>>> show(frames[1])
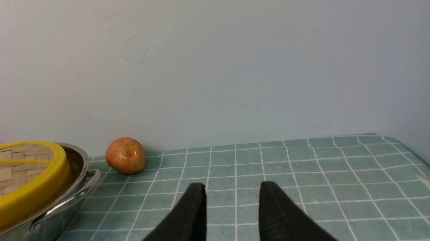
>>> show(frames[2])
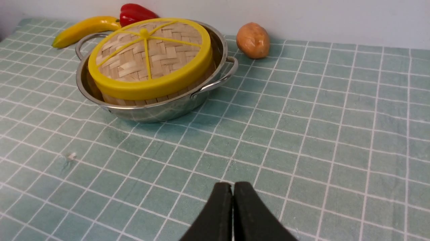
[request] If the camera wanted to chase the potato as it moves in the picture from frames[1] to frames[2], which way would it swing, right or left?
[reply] right
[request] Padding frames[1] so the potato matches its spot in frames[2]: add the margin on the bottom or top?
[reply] bottom
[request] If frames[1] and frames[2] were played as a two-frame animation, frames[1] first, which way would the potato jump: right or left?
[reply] right
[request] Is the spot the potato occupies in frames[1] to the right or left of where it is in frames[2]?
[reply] left
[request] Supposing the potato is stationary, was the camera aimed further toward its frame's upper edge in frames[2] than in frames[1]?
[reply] no
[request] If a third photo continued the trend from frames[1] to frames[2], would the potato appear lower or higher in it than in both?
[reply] higher
